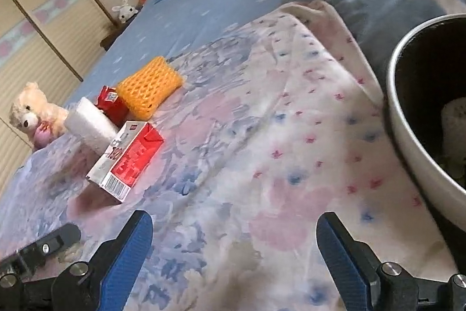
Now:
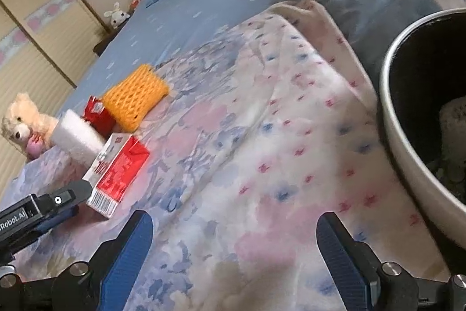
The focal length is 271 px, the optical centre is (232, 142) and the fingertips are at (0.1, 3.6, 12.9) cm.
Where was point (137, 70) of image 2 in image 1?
[151, 62]
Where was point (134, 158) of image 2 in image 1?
[148, 145]
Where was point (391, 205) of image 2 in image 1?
[395, 188]
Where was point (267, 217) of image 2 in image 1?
[280, 199]
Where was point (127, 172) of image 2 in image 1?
[141, 158]
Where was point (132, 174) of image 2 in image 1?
[146, 160]
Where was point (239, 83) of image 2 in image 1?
[252, 77]
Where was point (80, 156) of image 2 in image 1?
[93, 142]
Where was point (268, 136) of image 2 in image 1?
[281, 125]
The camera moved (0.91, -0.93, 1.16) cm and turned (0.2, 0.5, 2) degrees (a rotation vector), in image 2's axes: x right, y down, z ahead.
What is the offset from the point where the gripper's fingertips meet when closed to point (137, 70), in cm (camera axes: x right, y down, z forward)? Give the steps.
In image 1: (151, 62)
Lens distortion: small
With the camera's turn undone = (151, 62) rotated by (-0.2, -0.5, -2) degrees = (146, 66)
Disparity in x = 146 - 137 = 9 px, too small to triangulate
Depth by eye ≈ 32.2 cm
Right of the camera ≈ -12.2 cm
Down from the camera ≈ -9.2 cm
From the fingertips = (right, down, depth) - fingertips = (-12.2, -9.2, 32.2) - (0.1, 3.6, 12.9) = (-12.3, -12.8, 19.3) cm
Would the fingertips close on that exact spot? no
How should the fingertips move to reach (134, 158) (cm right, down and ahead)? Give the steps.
In image 1: (148, 145)
Lens distortion: too large to triangulate
Depth by eye ≈ 26.0 cm
Right of the camera ≈ -9.9 cm
Down from the camera ≈ 1.6 cm
From the fingertips = (right, down, depth) - fingertips = (-9.9, 1.6, 26.0) - (0.1, 3.6, 12.9) = (-10.0, -2.0, 13.1) cm
Would the fingertips close on that exact spot? no
